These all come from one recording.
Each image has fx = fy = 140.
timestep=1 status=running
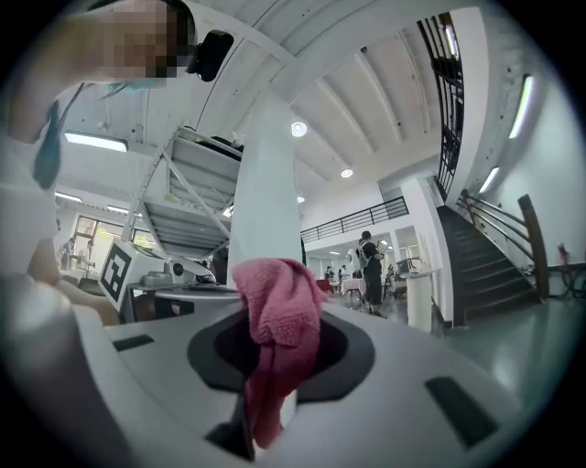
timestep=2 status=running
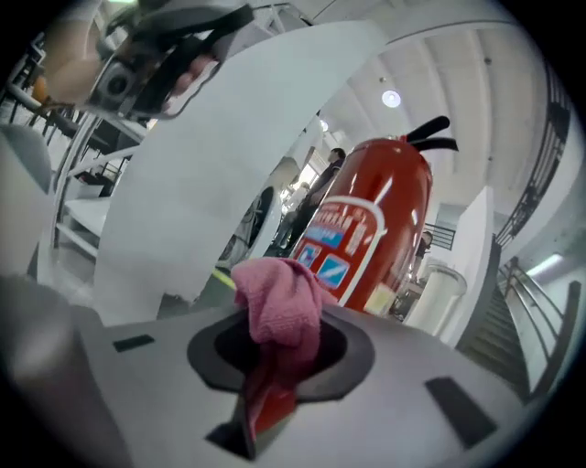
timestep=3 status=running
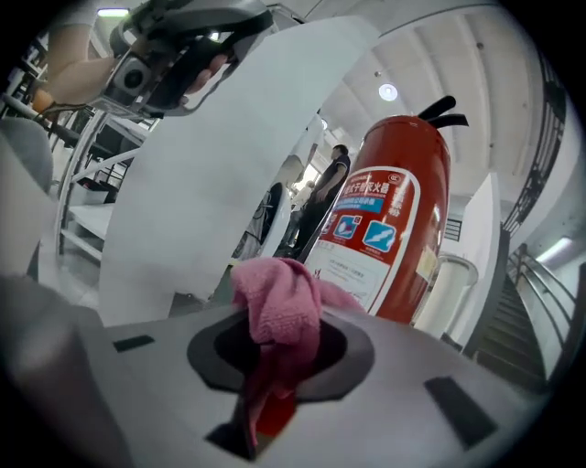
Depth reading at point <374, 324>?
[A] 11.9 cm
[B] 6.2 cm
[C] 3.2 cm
B

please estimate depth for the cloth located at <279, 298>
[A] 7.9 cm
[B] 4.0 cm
A

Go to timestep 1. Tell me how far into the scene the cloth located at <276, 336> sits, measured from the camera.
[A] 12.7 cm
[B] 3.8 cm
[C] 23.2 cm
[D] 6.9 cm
D

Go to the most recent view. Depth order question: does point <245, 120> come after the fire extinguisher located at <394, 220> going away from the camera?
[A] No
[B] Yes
B

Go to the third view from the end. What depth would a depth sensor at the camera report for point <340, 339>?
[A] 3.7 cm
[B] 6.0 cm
B

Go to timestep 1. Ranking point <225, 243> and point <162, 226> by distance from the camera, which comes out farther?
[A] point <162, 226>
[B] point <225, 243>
B

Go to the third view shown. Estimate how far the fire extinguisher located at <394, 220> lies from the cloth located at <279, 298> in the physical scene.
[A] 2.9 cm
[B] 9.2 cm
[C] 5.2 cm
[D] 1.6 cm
B

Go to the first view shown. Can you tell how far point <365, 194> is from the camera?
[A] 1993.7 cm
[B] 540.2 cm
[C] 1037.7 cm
B

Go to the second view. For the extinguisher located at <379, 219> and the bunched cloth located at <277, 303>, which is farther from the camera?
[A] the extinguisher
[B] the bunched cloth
A

